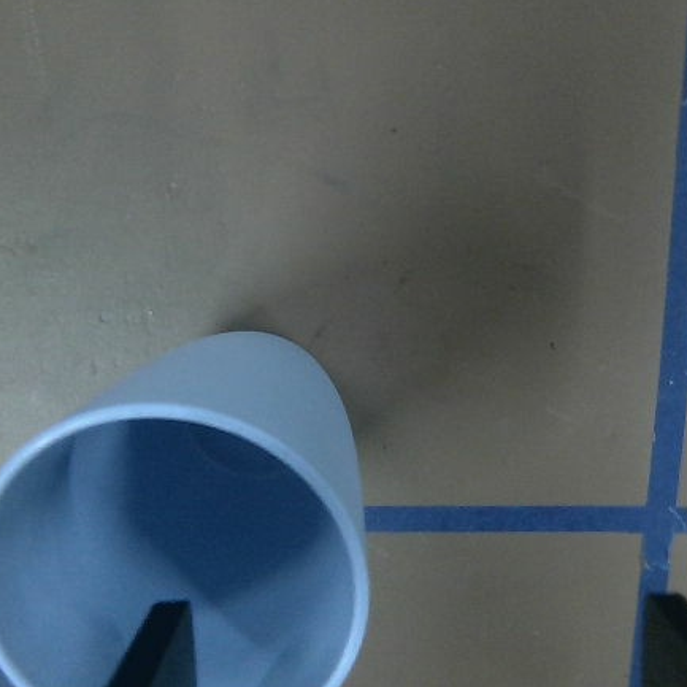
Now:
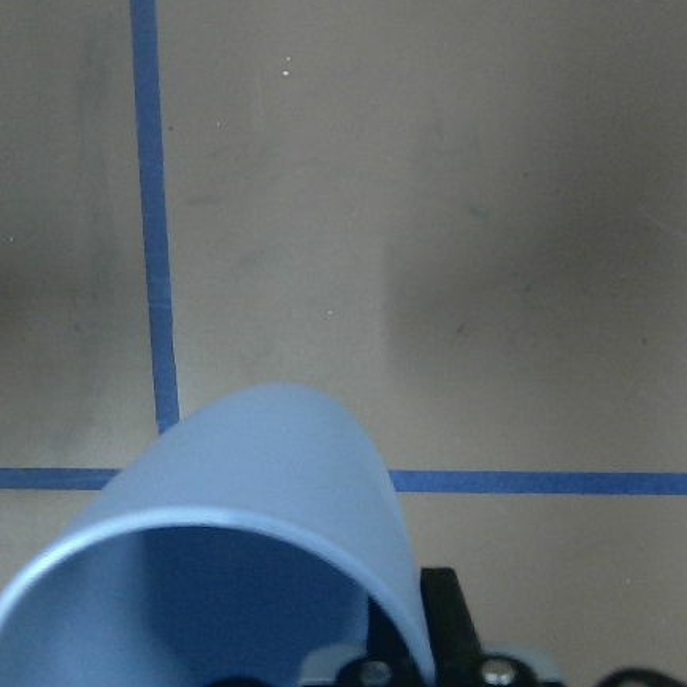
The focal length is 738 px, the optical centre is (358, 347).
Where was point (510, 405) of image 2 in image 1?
[385, 426]
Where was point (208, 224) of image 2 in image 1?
out of view
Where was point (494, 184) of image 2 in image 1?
[353, 144]
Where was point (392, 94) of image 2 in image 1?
[212, 22]
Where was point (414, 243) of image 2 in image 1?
[253, 222]
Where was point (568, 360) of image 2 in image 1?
[457, 371]
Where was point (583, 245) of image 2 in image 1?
[471, 223]
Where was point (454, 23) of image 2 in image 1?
out of view
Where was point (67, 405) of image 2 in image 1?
out of view
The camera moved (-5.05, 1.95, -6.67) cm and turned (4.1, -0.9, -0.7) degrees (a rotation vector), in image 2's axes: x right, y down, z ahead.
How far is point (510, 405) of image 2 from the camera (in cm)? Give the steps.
Same point in image 1: (385, 426)
Lens distortion: small
Without the rotation = (385, 426) rotated by (-4.1, 0.9, 0.7) degrees = (396, 480)
Disparity in x = 396 - 510 = -114 px
Pixels from centre = 396 - 358 = 38 px
Depth = (focal length × move right - pixels from centre × move ahead) / disparity = (738 × (-5.05) - 38 × (-6.67)) / (-114) = (-3726.9 - (-253.46)) / (-114) = -3473.44 / (-114) = 30.5 cm
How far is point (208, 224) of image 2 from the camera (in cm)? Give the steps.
Same point in image 1: out of view, so can't triangulate
Depth ≈ 29.9 cm
